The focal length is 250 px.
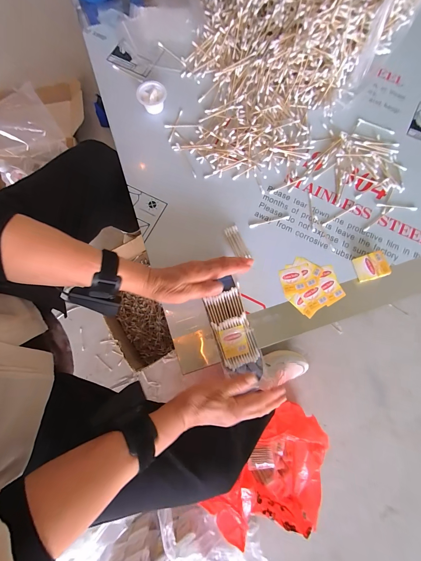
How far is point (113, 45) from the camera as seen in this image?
20.31 inches

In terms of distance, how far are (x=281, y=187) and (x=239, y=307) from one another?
0.234 m

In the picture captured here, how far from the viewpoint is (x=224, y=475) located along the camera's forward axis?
1.228 feet

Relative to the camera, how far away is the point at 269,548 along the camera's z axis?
2.413 feet

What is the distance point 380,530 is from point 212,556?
545 mm

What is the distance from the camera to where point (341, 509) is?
0.743 meters

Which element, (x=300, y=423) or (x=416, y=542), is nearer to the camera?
(x=300, y=423)

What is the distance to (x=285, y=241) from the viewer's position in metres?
0.443

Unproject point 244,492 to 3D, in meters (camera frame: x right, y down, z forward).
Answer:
(0.083, 0.519, 0.616)

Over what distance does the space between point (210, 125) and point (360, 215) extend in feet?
1.072

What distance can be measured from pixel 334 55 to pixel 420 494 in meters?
1.179

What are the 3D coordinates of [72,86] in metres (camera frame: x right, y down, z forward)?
(-0.556, -0.778, 1.014)

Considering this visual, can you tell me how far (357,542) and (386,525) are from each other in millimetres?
104

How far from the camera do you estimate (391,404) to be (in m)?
0.825

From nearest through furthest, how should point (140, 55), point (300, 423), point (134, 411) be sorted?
point (134, 411), point (140, 55), point (300, 423)

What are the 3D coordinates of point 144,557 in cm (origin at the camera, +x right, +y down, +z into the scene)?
(-14.9, 62.6, 57.1)

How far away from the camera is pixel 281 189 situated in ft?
1.510

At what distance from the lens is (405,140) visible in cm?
49.4

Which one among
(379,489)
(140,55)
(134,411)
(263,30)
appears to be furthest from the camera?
(379,489)

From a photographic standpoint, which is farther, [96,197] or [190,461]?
[96,197]

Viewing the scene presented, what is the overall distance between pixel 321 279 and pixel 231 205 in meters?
0.202

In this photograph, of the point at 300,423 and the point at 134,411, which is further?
the point at 300,423

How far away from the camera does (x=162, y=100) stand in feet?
1.542
